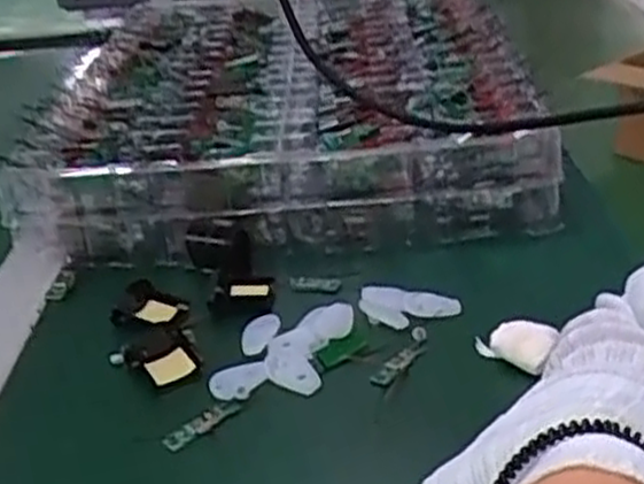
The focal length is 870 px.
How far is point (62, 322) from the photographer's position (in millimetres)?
578

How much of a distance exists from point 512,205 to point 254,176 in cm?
18.9

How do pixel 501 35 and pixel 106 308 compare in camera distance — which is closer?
pixel 106 308

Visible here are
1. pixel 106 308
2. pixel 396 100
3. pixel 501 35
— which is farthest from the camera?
pixel 501 35

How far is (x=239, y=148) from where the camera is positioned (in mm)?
663

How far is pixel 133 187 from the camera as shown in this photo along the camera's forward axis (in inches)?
24.72

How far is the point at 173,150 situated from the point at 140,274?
95 millimetres

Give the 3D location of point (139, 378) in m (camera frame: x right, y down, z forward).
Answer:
(-0.106, 0.080, 0.512)

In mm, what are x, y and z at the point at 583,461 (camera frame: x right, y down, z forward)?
(66, 55, 217)

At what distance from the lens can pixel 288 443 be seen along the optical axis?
466 mm

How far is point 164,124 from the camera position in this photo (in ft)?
2.287

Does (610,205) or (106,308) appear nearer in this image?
(106,308)

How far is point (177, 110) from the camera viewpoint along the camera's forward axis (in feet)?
2.423

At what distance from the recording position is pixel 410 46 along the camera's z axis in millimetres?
855

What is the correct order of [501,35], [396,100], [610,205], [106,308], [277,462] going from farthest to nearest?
1. [610,205]
2. [501,35]
3. [396,100]
4. [106,308]
5. [277,462]

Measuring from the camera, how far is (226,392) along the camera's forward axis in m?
0.486

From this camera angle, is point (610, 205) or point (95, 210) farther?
point (610, 205)

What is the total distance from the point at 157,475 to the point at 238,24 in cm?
67.8

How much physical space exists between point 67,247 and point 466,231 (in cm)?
29.1

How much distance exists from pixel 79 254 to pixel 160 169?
0.304ft

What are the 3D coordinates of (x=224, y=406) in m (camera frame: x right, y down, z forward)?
(-0.053, 0.090, 0.480)

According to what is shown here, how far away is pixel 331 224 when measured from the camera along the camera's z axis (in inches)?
25.55

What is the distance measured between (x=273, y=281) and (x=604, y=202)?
1.516m
